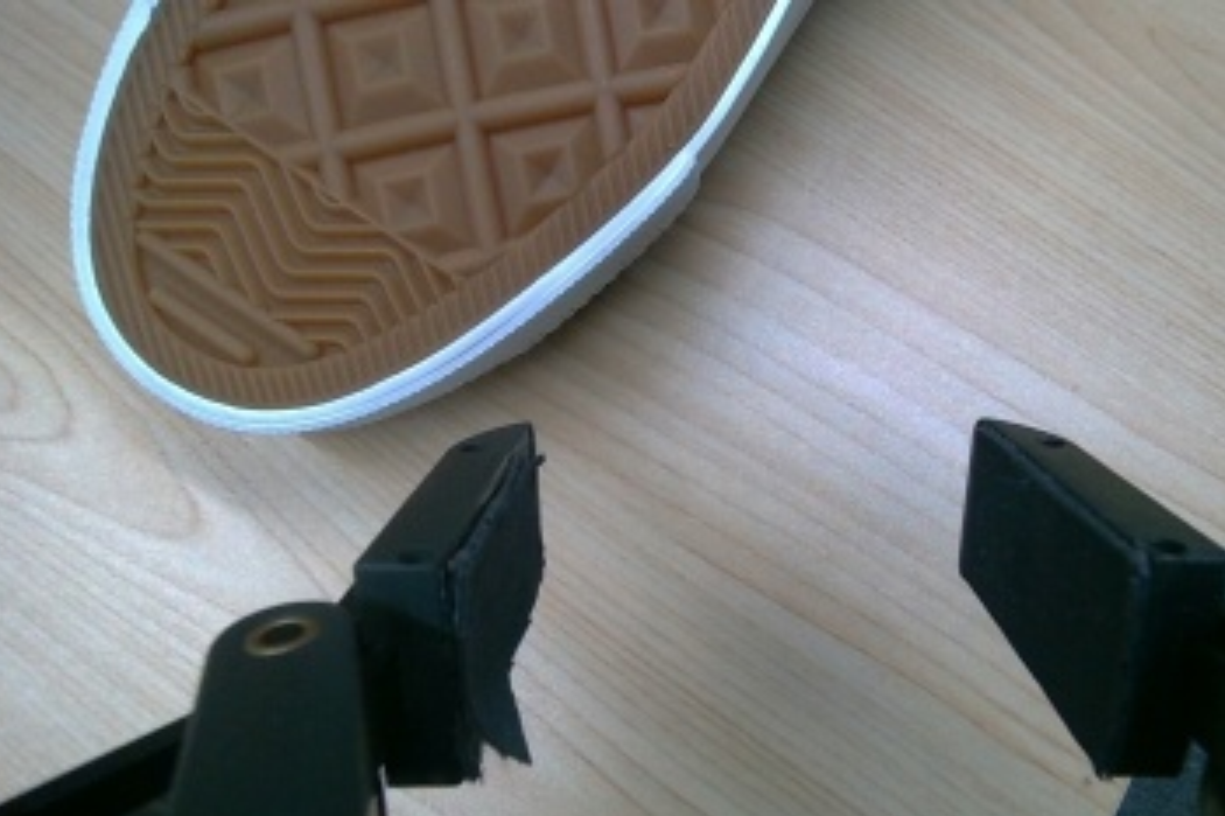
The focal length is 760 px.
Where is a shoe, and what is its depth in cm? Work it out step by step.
Pixel: (379, 173)
Edges: (71, 217), (670, 217)
Apparent size = 670 - 71 = 599 px
Real size ~ 10.3 cm
Depth = focal length * real size / apparent size = 760 * 10.3 / 599 = 13.1 cm
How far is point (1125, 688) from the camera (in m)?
0.071
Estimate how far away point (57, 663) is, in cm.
14.7
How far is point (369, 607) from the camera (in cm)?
6.8
